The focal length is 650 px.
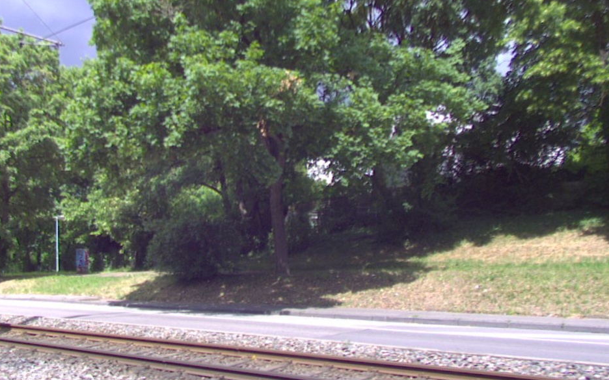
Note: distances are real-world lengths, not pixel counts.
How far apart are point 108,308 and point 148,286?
3426 millimetres

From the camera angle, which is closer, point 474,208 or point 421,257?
point 421,257

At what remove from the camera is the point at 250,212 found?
32555 mm

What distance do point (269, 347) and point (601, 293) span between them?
29.2 ft

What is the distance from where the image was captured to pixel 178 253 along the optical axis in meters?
21.8

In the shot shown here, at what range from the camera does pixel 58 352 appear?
30.9 feet

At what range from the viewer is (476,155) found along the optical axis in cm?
2739

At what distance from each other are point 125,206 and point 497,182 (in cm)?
1887

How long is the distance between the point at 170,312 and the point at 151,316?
4.89ft

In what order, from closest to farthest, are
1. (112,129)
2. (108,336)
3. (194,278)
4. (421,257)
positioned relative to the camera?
(108,336) < (112,129) < (194,278) < (421,257)

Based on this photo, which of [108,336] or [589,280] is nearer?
[108,336]

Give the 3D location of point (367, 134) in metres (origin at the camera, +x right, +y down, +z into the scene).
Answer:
(1.52, -1.34, 17.11)

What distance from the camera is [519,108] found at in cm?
2706

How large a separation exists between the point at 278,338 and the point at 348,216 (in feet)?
70.8

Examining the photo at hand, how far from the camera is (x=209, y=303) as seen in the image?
20.4 metres

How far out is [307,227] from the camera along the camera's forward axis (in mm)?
30245

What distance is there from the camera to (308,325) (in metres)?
14.5

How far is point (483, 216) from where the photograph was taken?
1104 inches

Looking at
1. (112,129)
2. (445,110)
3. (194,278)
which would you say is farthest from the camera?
(194,278)

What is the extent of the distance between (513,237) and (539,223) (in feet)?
4.90

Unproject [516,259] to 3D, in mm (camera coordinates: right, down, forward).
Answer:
(6768, 2249, 22398)

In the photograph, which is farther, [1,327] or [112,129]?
[112,129]

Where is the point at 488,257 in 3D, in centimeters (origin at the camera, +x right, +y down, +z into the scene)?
(623, 231, 2355)
